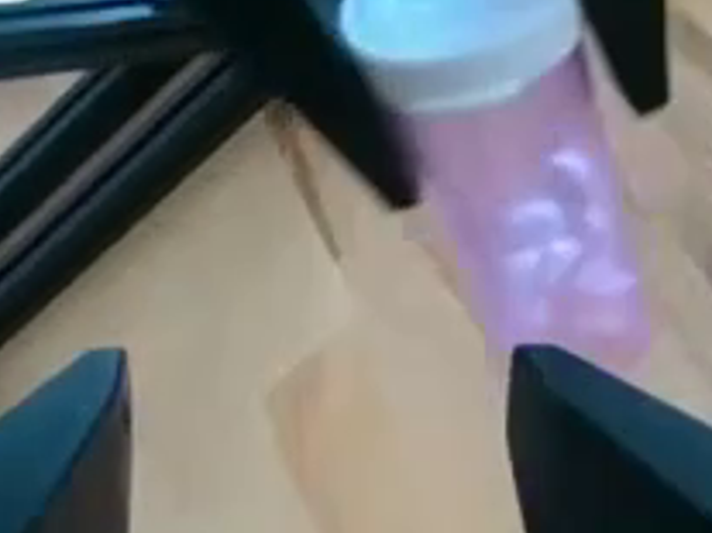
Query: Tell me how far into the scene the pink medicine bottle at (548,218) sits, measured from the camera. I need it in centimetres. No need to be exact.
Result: around 14 cm
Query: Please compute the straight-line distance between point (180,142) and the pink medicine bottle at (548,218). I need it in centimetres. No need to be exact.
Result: around 30 cm
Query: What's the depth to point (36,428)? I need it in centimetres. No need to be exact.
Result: around 8 cm
